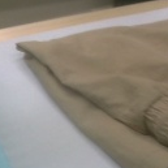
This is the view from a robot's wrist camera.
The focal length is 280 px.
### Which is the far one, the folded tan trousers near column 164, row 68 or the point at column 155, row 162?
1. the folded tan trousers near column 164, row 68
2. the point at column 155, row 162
1.

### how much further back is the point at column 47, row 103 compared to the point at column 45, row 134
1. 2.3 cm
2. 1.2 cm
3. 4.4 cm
3.

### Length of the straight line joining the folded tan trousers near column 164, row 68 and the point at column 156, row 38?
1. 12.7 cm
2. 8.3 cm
2.

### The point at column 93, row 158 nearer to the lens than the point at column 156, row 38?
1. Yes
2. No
1.

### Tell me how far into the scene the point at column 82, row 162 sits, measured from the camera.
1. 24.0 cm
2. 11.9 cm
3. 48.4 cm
1.

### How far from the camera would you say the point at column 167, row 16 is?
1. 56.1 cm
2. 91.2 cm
1.

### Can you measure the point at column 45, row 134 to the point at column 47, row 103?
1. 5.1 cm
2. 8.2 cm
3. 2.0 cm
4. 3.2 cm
1.

